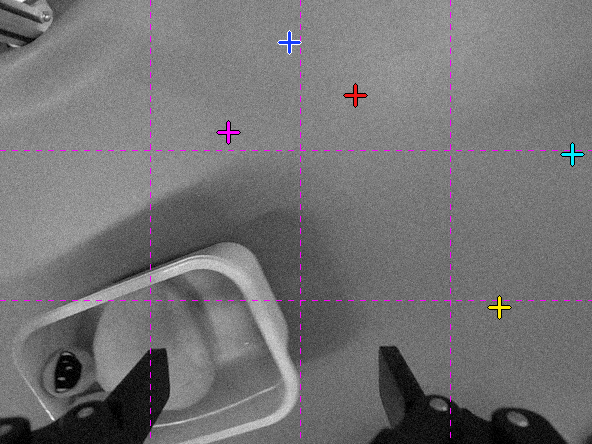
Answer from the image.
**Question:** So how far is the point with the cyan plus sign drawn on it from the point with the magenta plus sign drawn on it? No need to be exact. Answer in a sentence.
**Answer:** The vector from the point with the cyan plus sign drawn on it to the point with the magenta plus sign drawn on it has a length of 46 centimetres.

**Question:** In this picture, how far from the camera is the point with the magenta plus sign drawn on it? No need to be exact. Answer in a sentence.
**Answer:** The point with the magenta plus sign drawn on it is at a depth of 49 centimetres.

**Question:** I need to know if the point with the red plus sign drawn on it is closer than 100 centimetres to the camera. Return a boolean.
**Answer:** True

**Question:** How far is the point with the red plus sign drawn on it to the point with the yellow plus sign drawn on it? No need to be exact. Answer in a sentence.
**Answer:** The 3D distance between the point with the red plus sign drawn on it and the point with the yellow plus sign drawn on it comes to 38 centimetres.

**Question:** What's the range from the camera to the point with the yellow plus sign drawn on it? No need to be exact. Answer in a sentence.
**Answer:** The point with the yellow plus sign drawn on it is at a depth of 54 centimetres.

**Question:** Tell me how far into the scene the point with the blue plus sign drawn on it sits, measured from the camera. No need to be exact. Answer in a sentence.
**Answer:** The point with the blue plus sign drawn on it lies at roughly 46 centimetres from the camera.

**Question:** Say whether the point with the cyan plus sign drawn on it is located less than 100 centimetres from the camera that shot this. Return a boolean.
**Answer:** True

